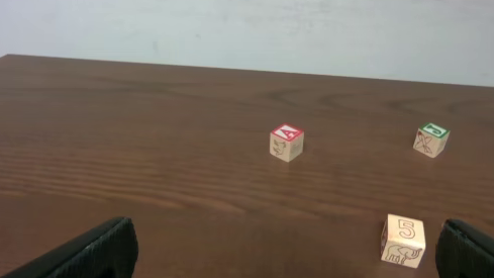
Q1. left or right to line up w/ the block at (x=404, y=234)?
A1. right

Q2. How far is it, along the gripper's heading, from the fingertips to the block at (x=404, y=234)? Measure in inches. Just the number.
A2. 5.1

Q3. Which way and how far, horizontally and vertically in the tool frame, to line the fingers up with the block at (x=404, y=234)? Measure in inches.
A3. right: 3.9 / down: 5.2

